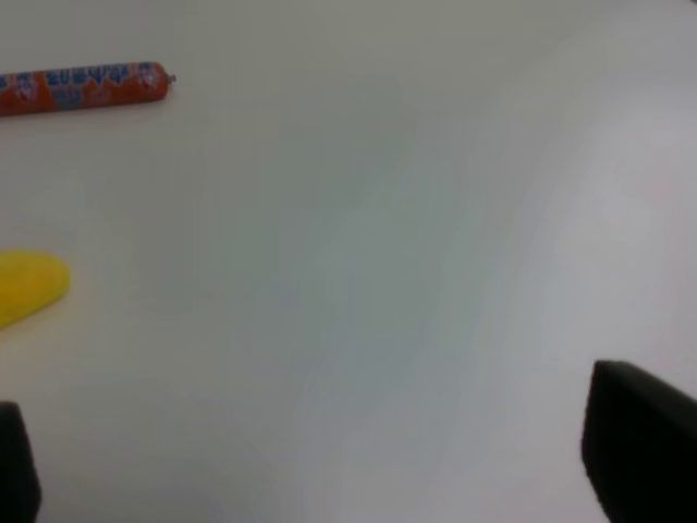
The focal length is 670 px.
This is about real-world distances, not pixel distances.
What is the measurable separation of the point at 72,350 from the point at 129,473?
0.08 meters

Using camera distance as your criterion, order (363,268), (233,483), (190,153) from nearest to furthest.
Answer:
(233,483) < (363,268) < (190,153)

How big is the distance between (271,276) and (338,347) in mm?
63

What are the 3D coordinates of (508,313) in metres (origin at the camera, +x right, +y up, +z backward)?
(0.092, -0.023, -0.403)

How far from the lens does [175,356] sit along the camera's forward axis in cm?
38.3

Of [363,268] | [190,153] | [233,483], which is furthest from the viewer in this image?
[190,153]

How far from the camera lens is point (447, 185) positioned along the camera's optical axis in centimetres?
45.2

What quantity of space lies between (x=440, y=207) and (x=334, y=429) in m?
0.17

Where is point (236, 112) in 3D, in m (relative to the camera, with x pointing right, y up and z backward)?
(-0.085, 0.117, -0.481)

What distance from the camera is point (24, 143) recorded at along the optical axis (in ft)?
1.51

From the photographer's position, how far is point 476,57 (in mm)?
517

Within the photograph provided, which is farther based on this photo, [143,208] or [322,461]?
[143,208]

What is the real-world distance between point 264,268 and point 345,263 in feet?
0.17

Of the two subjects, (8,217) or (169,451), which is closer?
(169,451)

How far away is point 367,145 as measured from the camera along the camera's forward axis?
18.43 inches

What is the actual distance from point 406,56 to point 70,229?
275 millimetres

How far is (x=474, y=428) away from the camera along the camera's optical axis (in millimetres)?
365

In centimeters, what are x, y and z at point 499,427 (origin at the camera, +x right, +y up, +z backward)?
(7.8, -8.3, -36.5)

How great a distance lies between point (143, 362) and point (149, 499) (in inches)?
3.03

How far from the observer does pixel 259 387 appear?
37.4 cm

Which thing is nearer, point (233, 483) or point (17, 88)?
point (233, 483)

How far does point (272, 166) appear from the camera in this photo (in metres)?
0.46

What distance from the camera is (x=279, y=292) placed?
40.6 cm
